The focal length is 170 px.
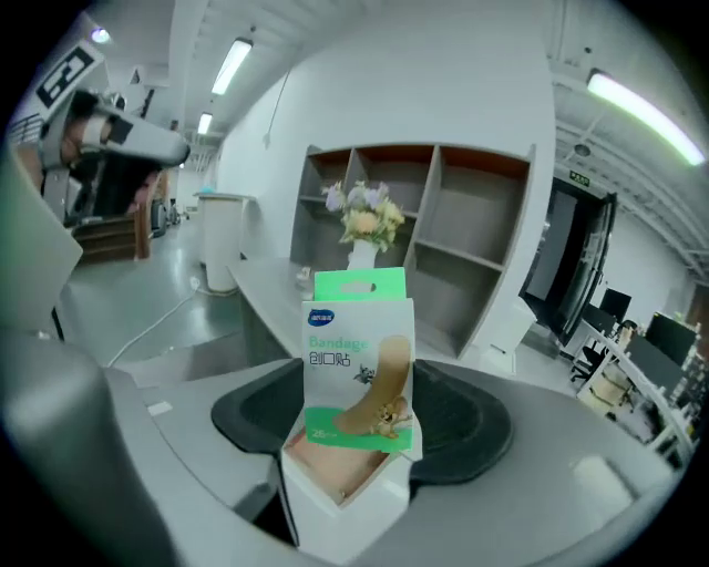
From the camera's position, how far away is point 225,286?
44.34 inches

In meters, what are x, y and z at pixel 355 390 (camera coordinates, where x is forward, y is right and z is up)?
(0.085, -0.001, -0.063)

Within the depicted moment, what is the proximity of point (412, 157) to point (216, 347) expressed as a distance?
1257mm

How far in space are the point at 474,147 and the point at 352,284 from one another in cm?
49.1

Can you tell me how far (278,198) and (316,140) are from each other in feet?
1.714

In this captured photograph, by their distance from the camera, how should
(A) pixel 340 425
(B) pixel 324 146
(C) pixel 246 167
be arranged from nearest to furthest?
1. (A) pixel 340 425
2. (B) pixel 324 146
3. (C) pixel 246 167

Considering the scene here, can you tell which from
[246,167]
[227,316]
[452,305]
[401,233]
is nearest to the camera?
[452,305]

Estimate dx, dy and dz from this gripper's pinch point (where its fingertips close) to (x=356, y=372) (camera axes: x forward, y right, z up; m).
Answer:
(-0.020, 0.006, 0.001)

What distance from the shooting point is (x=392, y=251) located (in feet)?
2.062

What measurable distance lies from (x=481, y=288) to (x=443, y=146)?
42.8 centimetres

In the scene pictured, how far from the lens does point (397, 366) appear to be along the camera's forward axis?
86 millimetres

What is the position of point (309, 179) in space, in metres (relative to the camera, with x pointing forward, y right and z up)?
(0.748, -0.239, 0.500)

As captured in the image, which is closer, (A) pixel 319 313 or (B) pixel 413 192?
(A) pixel 319 313

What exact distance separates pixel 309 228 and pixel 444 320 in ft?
2.546

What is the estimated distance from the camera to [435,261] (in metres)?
0.529

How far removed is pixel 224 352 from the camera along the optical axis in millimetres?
750

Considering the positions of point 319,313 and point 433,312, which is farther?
point 433,312

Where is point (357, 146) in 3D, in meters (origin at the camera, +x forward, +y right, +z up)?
(0.505, -0.001, 0.476)

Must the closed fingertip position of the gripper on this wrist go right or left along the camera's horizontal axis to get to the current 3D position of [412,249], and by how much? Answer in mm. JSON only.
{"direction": "right", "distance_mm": 164}

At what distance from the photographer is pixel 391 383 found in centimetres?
8.5

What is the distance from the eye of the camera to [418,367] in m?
0.081

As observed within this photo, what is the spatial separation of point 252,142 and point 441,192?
6.965 ft

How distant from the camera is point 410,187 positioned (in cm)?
54.2

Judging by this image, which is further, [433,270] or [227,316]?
[227,316]

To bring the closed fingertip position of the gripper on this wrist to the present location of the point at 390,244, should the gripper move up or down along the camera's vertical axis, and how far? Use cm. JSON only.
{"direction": "up", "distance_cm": 14.2}

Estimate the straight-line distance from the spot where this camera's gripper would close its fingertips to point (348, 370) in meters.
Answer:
0.019

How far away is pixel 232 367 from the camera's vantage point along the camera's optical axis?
78.0 centimetres
